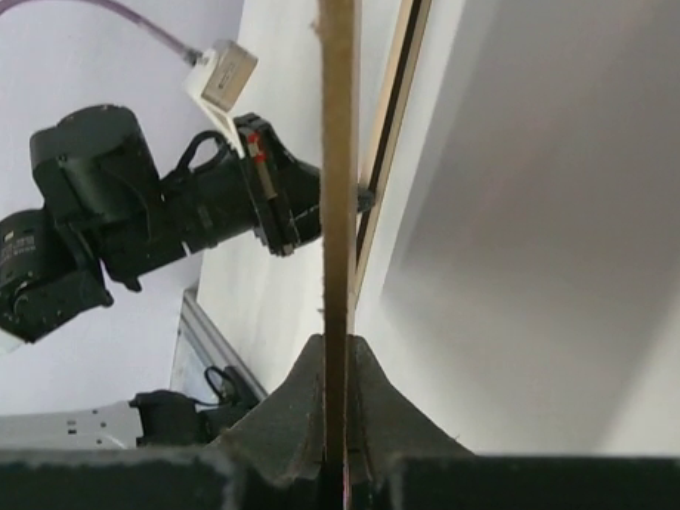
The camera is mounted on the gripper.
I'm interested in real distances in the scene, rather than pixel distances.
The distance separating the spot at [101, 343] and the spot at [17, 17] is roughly 0.466 meters.
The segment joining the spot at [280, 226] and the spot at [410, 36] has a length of 0.196 meters.
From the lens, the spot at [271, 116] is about 0.696 meters away.
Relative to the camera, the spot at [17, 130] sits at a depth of 0.710 meters.
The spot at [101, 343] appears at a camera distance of 0.887 meters.
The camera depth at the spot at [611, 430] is 0.325 meters.
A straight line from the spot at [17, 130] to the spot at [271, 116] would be 0.316 meters long.
